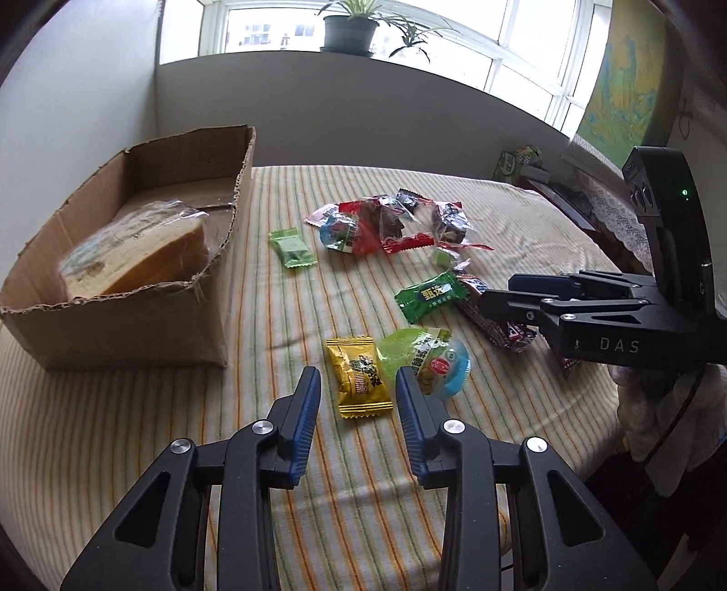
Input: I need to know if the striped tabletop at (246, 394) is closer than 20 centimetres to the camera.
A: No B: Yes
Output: B
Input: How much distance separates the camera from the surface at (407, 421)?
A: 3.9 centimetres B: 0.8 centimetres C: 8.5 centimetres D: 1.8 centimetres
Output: C
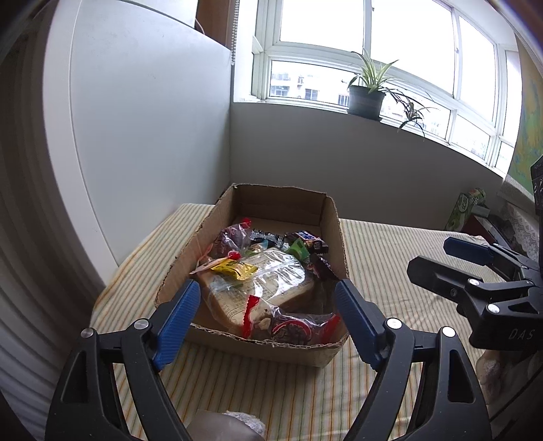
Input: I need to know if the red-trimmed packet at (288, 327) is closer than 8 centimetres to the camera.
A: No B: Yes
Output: A
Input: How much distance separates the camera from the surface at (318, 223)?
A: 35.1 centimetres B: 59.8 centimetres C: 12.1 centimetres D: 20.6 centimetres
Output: A
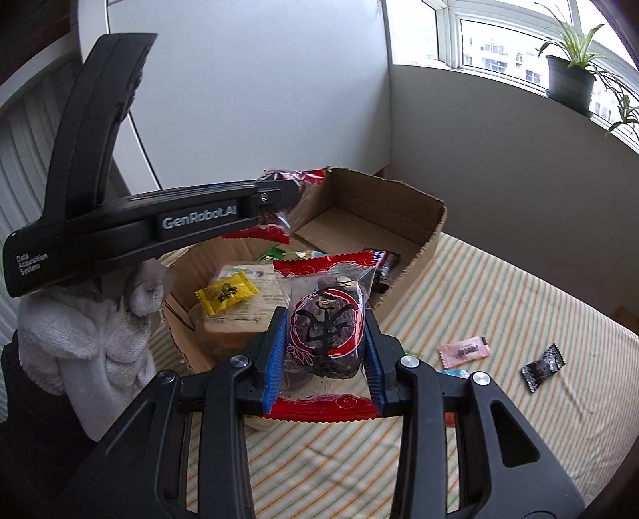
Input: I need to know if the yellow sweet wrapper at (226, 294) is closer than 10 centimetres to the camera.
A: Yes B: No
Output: B
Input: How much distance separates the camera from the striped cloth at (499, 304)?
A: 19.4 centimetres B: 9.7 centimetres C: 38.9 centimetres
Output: A
